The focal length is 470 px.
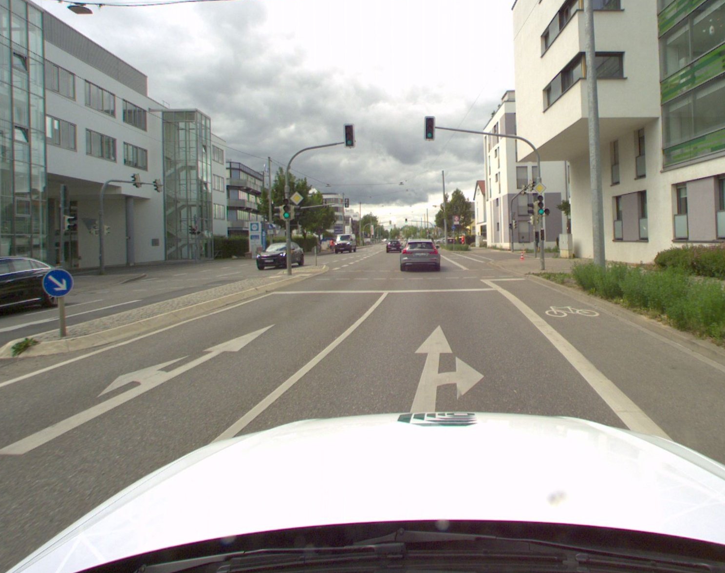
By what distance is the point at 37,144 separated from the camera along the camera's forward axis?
2738cm

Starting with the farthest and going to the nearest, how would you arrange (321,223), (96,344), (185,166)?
1. (321,223)
2. (185,166)
3. (96,344)

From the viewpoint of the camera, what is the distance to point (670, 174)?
17.3m

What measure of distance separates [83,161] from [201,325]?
1370 inches

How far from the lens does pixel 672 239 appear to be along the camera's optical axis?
58.0 feet

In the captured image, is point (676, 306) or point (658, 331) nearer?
point (676, 306)

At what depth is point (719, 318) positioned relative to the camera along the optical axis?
6466 millimetres

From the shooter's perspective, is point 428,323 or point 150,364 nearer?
point 150,364

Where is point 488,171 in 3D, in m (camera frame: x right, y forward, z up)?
(16.33, 57.67, 14.51)

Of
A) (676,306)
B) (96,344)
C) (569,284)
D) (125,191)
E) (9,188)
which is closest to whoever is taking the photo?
(676,306)

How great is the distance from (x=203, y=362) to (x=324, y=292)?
25.1 feet

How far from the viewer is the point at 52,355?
7425 millimetres

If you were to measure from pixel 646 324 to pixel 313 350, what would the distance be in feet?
17.3

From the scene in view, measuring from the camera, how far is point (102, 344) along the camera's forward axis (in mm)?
7853

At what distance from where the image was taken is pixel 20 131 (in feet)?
85.4

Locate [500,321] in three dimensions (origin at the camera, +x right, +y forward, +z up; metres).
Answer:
(2.58, 8.55, -0.64)

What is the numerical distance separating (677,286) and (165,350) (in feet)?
26.0

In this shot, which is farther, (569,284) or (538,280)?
(538,280)

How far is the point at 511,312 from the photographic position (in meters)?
9.39

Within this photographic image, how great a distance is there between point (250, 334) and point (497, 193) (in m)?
49.7

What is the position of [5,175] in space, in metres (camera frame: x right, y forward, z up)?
(-17.71, 26.34, 5.69)

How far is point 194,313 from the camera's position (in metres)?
10.7

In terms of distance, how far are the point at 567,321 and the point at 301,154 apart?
1495 cm
